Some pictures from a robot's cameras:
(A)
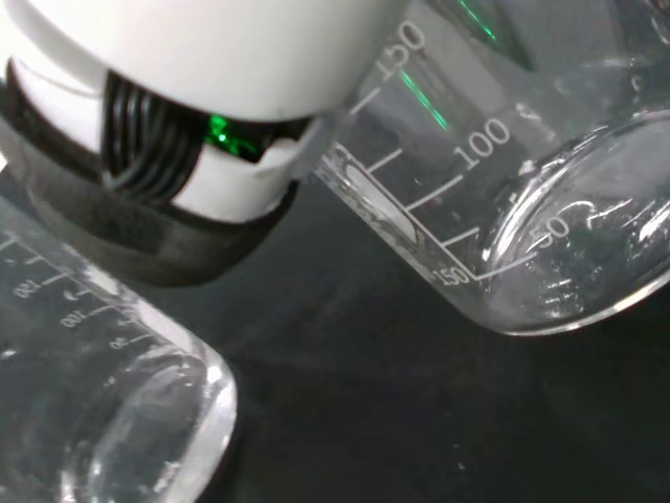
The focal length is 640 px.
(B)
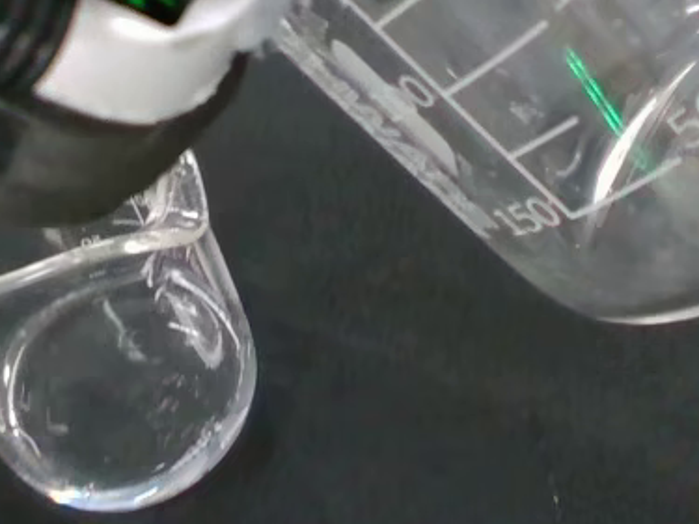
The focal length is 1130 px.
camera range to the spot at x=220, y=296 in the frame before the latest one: 0.235 metres
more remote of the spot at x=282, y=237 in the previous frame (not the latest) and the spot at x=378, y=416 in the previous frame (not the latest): the spot at x=282, y=237 in the previous frame (not the latest)
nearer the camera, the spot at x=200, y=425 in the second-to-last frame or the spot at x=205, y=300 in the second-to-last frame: the spot at x=200, y=425 in the second-to-last frame
